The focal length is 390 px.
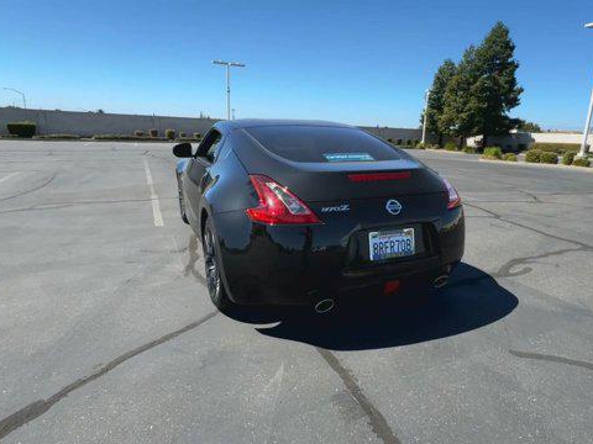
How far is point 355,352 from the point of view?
262 centimetres

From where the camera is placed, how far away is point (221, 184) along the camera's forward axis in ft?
9.80

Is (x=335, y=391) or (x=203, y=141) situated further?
(x=203, y=141)

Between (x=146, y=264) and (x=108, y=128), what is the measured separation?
46196mm

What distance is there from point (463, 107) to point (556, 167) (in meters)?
23.3

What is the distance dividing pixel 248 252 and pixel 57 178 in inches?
403

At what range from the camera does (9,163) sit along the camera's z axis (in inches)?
567

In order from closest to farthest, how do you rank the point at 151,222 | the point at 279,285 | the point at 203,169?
the point at 279,285
the point at 203,169
the point at 151,222

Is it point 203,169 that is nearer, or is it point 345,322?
point 345,322

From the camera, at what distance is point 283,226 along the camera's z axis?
94.1 inches

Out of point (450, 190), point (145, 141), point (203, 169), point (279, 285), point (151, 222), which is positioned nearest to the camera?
point (279, 285)

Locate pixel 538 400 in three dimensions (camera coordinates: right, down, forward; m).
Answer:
(1.36, 1.00, 2.14)

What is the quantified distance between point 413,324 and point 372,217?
103 cm

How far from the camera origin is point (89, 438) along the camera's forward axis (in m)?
1.95

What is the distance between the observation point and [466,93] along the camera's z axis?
4168 centimetres

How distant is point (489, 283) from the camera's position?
3.75m

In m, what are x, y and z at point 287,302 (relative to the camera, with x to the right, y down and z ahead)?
(-0.05, 0.51, 2.48)

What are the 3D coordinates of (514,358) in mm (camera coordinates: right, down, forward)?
(1449, 908, 2536)

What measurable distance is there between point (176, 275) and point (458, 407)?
2786mm

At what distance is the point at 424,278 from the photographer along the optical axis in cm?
267

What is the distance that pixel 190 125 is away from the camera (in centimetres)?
4820

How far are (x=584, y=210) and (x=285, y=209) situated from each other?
7.87 m

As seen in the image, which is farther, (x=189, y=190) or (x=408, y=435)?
(x=189, y=190)
